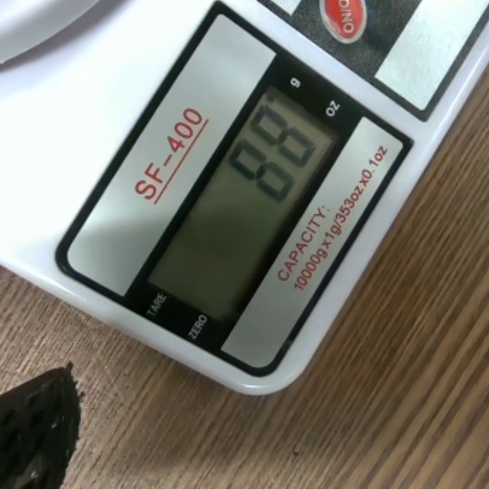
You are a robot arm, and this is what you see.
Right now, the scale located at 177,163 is 5.6 centimetres from the gripper tips.
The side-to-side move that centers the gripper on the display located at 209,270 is 2.0 centimetres to the left.
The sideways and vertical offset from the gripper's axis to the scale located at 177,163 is 2.7 centimetres to the left and 4.2 centimetres up.
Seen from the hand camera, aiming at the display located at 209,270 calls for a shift up.
